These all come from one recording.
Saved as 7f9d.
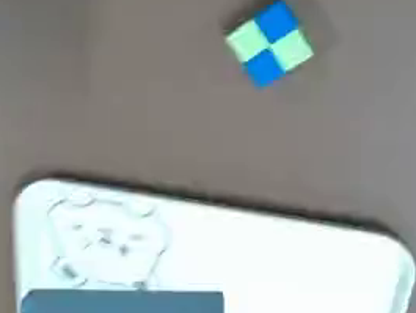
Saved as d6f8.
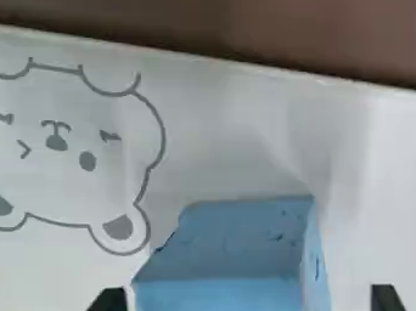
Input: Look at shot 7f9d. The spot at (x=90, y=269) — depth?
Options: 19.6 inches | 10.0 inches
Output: 19.6 inches
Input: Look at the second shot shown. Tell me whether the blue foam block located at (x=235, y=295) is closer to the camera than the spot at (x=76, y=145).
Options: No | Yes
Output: Yes
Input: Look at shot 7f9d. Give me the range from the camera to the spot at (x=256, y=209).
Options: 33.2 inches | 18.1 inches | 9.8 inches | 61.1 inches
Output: 18.1 inches
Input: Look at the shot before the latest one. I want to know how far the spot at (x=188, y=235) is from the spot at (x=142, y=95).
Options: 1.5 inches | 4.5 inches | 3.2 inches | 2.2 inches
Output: 4.5 inches
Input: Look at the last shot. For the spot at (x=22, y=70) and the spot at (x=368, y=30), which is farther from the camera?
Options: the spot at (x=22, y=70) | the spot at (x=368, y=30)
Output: the spot at (x=22, y=70)
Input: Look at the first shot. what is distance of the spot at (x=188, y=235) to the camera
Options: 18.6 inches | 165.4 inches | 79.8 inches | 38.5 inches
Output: 18.6 inches
